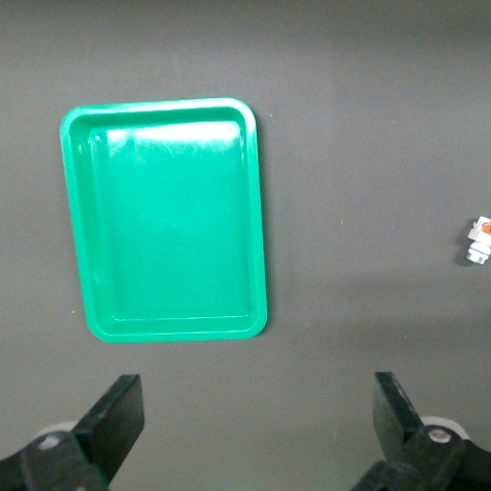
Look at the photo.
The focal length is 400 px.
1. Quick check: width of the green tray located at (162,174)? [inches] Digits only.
10
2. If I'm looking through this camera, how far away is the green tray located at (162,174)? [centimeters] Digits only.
56
